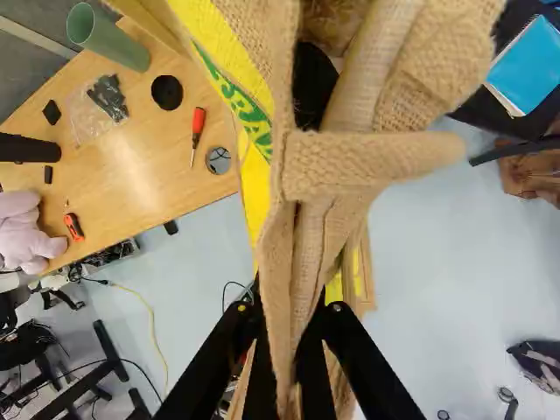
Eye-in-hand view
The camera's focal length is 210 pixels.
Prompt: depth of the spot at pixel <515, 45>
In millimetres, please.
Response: 562 mm.

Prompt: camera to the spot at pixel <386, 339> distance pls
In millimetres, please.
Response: 1293 mm.

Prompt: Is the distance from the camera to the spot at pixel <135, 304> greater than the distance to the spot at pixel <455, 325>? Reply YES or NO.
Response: YES.

